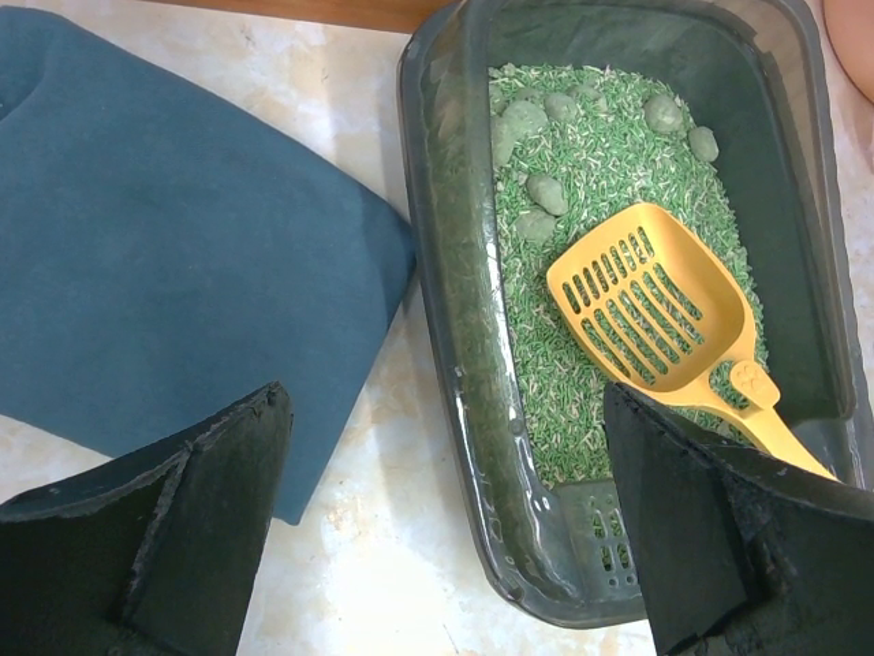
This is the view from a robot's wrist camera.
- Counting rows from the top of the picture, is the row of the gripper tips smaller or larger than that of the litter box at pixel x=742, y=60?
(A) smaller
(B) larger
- B
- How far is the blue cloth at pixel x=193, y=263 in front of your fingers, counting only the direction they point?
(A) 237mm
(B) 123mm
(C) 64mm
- B
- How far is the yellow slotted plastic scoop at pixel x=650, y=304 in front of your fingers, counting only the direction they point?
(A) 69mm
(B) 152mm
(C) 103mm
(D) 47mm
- B
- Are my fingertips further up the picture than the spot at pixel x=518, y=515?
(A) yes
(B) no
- A
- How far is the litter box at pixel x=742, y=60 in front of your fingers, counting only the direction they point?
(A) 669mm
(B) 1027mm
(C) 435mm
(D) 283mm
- D
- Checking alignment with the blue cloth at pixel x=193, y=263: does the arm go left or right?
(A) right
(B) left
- B
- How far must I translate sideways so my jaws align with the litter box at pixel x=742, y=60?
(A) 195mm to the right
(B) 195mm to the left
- A
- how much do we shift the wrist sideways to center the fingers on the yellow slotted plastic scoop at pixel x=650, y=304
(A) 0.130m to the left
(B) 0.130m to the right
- B
